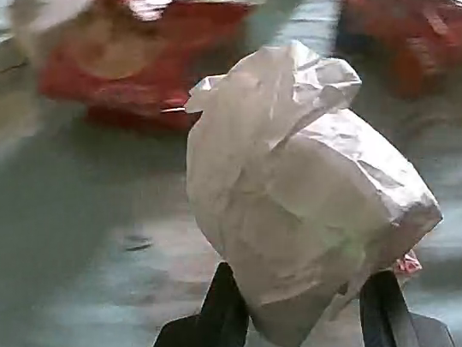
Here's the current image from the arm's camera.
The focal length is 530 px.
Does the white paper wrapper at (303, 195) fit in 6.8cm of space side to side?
Yep.
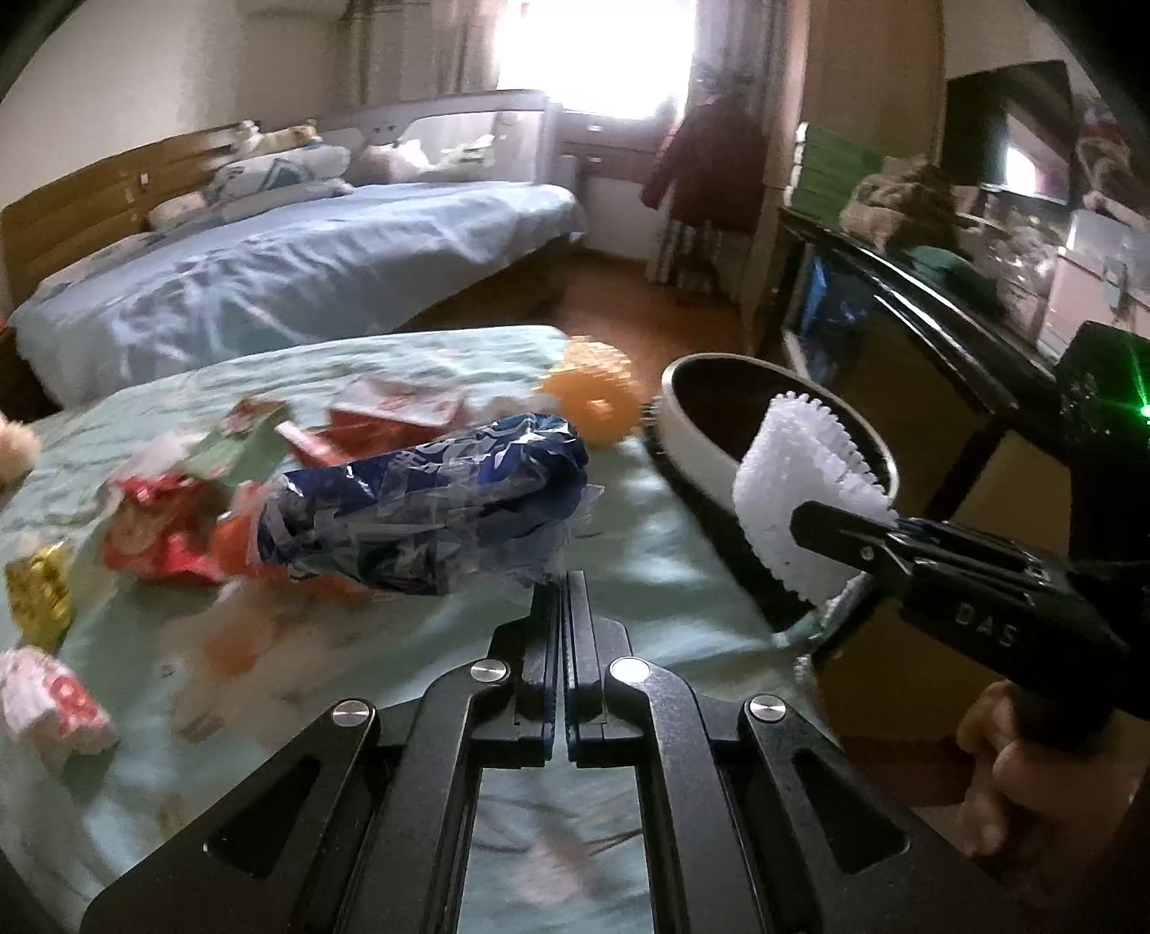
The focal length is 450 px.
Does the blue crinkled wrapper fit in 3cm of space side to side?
Nope.
